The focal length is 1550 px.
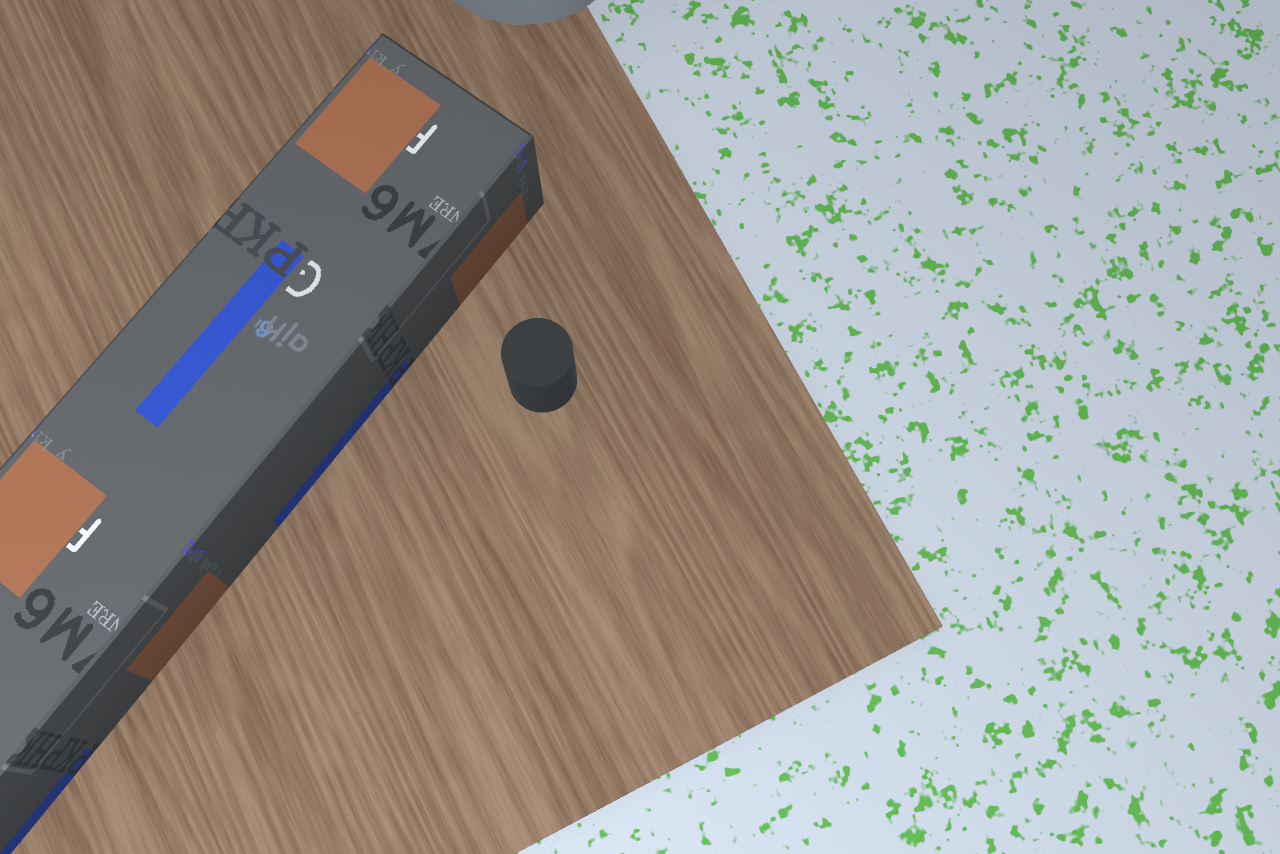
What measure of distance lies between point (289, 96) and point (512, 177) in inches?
3.06

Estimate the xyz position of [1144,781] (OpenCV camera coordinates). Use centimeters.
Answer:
(11.5, 8.0, 35.3)

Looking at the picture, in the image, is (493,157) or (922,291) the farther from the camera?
(922,291)

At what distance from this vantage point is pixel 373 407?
373 mm

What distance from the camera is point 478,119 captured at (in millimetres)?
354

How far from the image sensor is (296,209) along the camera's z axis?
1.141 ft

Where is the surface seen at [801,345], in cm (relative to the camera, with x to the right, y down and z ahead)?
(4.0, -2.0, 38.2)

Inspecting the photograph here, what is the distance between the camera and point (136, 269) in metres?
0.386

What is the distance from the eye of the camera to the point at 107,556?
0.326m

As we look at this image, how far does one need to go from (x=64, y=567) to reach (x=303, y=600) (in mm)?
57

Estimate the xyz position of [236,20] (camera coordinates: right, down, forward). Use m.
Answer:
(-0.105, -0.106, 0.405)

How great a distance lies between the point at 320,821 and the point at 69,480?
9.4 centimetres

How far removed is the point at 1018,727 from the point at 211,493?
0.616 ft

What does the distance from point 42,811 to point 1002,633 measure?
0.222 metres

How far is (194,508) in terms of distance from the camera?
0.329 metres

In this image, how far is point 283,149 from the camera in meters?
0.352

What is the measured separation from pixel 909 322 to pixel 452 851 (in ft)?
0.545

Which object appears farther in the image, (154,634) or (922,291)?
(922,291)

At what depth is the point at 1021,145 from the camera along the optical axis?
39.6cm

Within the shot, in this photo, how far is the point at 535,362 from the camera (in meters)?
0.356

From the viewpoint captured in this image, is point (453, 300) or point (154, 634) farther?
point (453, 300)
